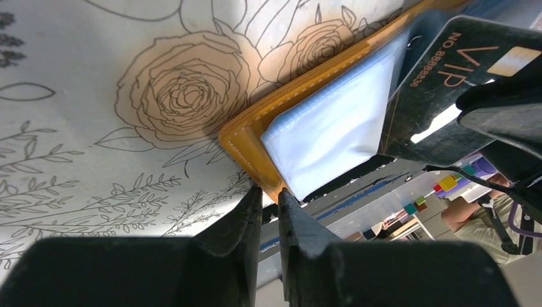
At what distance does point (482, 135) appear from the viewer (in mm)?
121

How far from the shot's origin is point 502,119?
0.101 m

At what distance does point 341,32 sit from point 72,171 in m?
0.089

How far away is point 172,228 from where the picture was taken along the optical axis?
13.8 centimetres

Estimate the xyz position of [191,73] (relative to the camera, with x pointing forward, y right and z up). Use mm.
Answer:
(70, -21, 21)

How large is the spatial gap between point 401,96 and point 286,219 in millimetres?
70

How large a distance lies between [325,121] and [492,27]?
0.058 metres

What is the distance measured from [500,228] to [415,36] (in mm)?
1524

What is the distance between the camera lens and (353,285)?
31 mm

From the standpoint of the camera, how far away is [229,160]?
0.112 m

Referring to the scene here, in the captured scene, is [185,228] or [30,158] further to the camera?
[185,228]

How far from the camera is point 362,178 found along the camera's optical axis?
247 millimetres

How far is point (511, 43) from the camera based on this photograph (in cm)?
8.6

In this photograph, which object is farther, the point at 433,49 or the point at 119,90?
the point at 433,49

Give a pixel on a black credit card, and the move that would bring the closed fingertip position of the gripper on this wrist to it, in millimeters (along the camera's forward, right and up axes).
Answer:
(435, 84), offset (-45, 65, 46)

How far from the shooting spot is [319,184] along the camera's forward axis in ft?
0.520

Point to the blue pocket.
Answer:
[326, 135]

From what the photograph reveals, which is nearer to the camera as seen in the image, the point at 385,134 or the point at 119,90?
the point at 119,90

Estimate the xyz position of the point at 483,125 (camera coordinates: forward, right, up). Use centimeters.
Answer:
(10.7, 8.3, 1.2)
